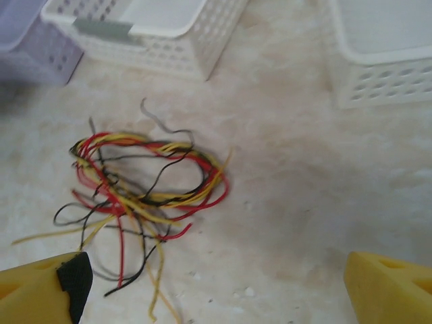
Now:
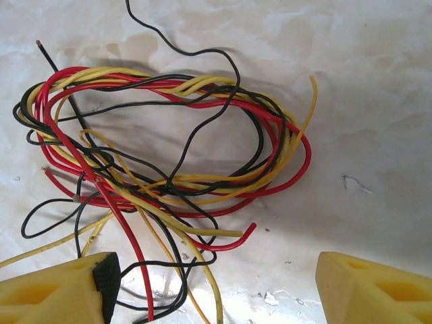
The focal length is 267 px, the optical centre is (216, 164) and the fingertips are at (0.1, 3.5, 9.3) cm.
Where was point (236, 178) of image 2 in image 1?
[184, 195]
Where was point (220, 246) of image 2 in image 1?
[170, 236]
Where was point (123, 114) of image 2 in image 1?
[128, 161]
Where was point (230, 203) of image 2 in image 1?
[181, 214]
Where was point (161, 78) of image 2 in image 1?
[153, 142]
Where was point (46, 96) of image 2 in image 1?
[89, 145]
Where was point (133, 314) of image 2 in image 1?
[108, 288]
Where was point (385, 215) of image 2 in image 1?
[266, 225]
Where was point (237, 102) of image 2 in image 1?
[190, 157]
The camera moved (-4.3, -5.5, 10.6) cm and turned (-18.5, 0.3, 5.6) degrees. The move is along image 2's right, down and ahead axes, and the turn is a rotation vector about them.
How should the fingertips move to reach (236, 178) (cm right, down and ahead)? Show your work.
Same point in image 1: (184, 195)
Lens distortion: small
Without the rotation = (184, 195) rotated by (18.5, -0.3, -5.6) degrees = (181, 111)
Parallax in y = 111 − 178 = -67 px
Pixels from centre = 111 − 164 = -53 px
Depth = (focal length × move down − pixels from centre × move ahead) ÷ parallax = (267 × (-5.5) − (-53) × 10.6) ÷ (-67) = (-1468.5 − (-561.8)) ÷ (-67) = -906.7 ÷ (-67) = 13.5 cm
Right of the camera = (x − centre x) × depth ÷ focal length = (236 − 216) × 13.5 ÷ 267 = 1.0 cm
Down from the camera = (y − centre y) × depth ÷ focal length = (178 − 164) × 13.5 ÷ 267 = 0.7 cm
From the fingertips = (right, down, depth) − fingertips = (1.0, 0.7, 13.5) − (0.1, 3.5, 9.3) = (0.9, -2.8, 4.2) cm
If I closed now, would that point be between the fingertips? no
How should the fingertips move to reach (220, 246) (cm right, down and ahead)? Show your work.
Same point in image 1: (170, 236)
Lens distortion: small
Without the rotation = (170, 236) rotated by (18.5, -0.3, -5.6) degrees = (173, 152)
Parallax in y = 152 − 246 = -94 px
Pixels from centre = 152 − 164 = -12 px
Depth = (focal length × move down − pixels from centre × move ahead) ÷ parallax = (267 × (-5.5) − (-12) × 10.6) ÷ (-94) = (-1468.5 − (-127.2)) ÷ (-94) = -1341.3 ÷ (-94) = 14.3 cm
Right of the camera = (x − centre x) × depth ÷ focal length = (220 − 216) × 14.3 ÷ 267 = 0.2 cm
Down from the camera = (y − centre y) × depth ÷ focal length = (246 − 164) × 14.3 ÷ 267 = 4.4 cm
From the fingertips = (right, down, depth) − fingertips = (0.2, 4.4, 14.3) − (0.1, 3.5, 9.3) = (0.1, 0.9, 5.0) cm
If I closed now, would that point be between the fingertips? no
